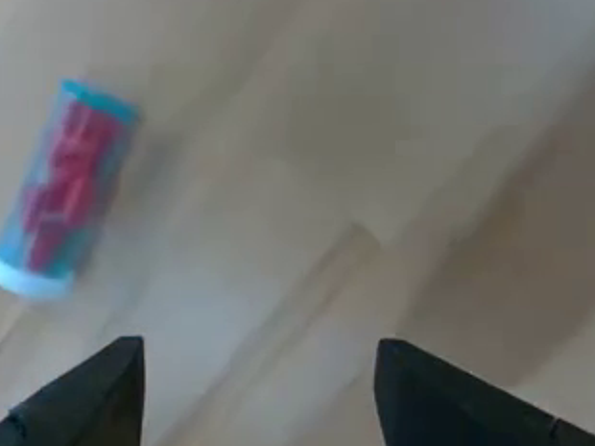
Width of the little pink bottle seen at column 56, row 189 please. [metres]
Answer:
0.028
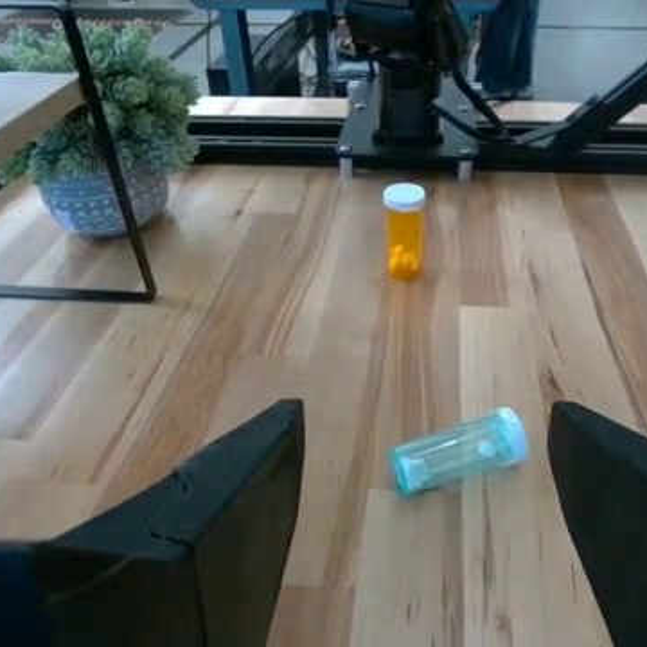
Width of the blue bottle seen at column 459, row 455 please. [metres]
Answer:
0.023
